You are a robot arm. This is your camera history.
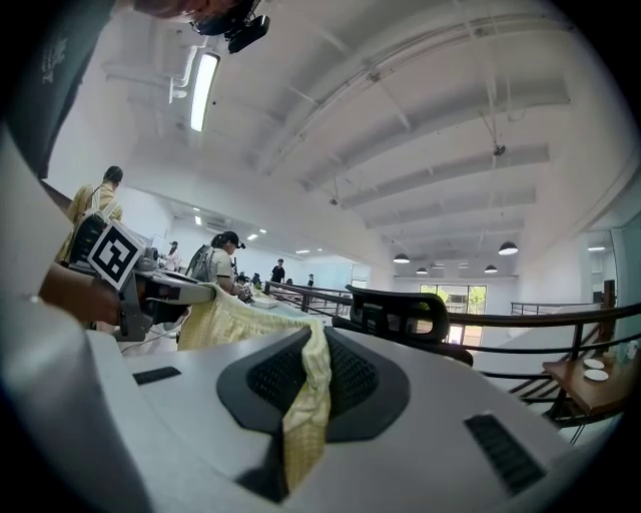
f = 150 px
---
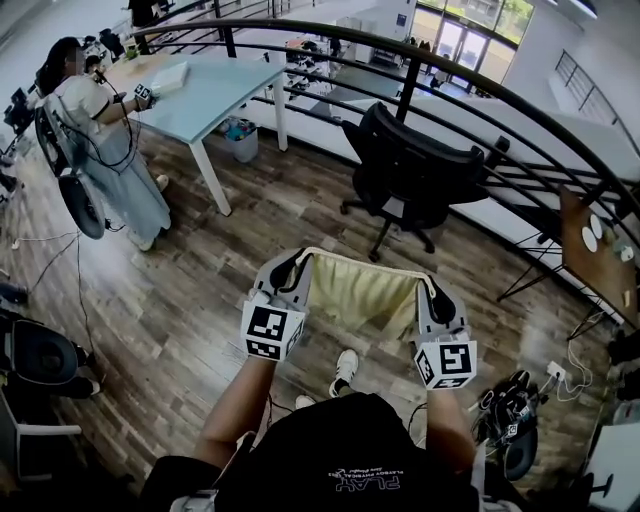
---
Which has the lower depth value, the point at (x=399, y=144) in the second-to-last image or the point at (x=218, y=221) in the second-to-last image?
the point at (x=399, y=144) in the second-to-last image
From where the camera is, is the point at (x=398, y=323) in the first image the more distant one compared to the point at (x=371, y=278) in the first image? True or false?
false
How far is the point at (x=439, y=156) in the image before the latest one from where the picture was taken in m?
~2.36 metres
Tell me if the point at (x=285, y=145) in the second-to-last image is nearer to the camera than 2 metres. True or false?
false
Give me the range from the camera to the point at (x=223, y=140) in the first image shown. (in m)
~2.39 metres
